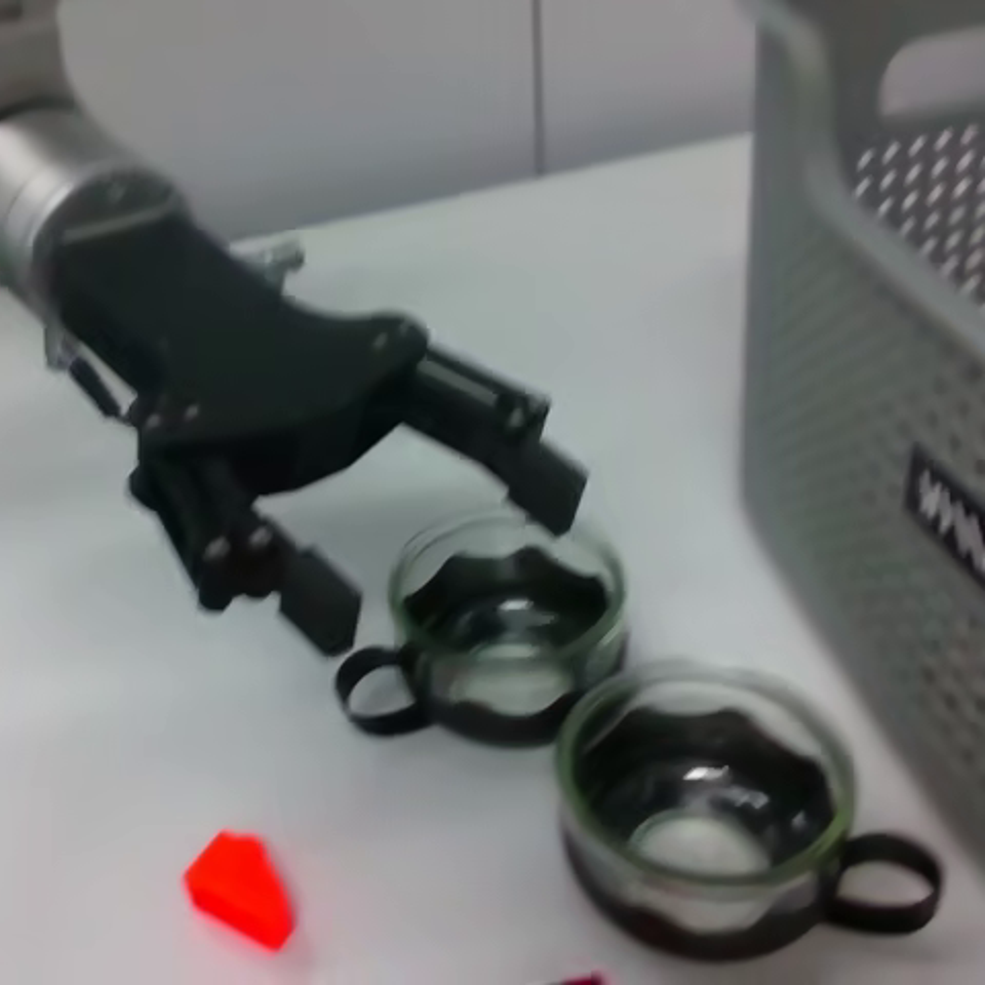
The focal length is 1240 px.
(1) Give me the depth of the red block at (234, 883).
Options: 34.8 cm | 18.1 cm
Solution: 34.8 cm
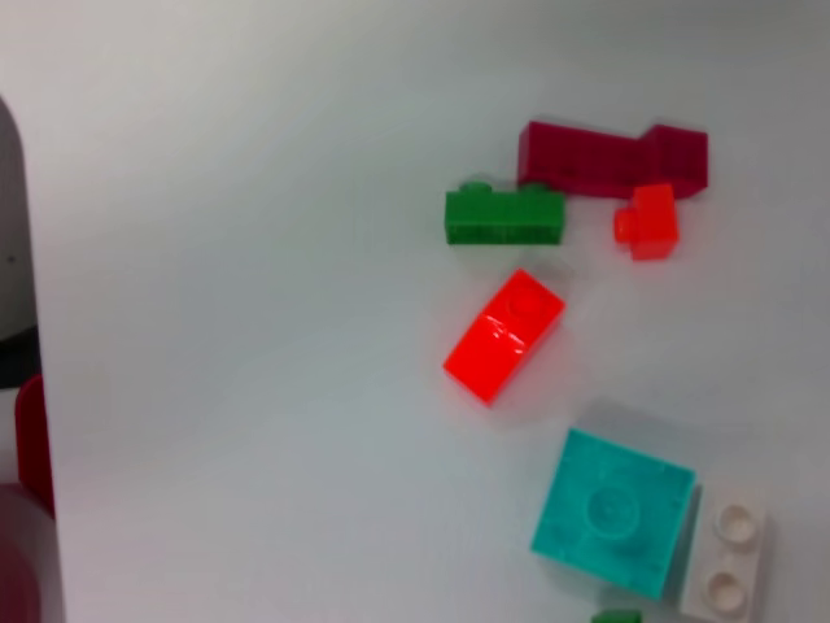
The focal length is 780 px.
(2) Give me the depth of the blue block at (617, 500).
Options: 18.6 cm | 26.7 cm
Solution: 18.6 cm
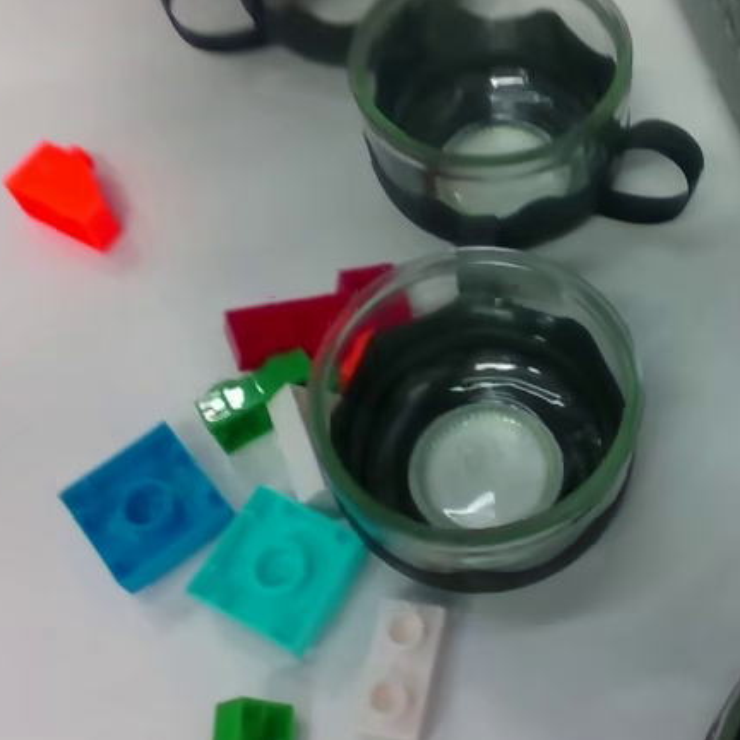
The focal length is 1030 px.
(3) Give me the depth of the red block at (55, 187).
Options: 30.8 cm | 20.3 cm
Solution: 30.8 cm
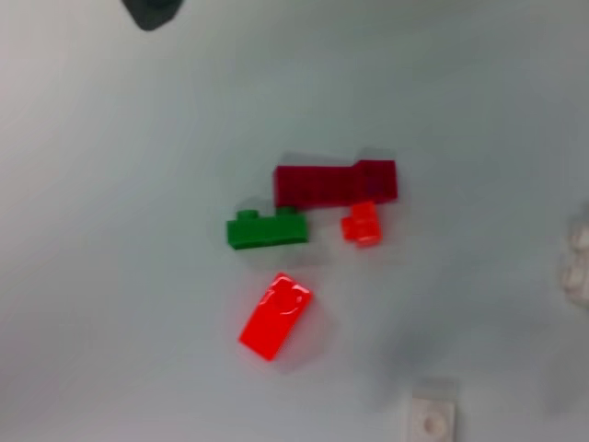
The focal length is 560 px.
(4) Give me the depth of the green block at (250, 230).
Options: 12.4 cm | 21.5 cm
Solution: 21.5 cm
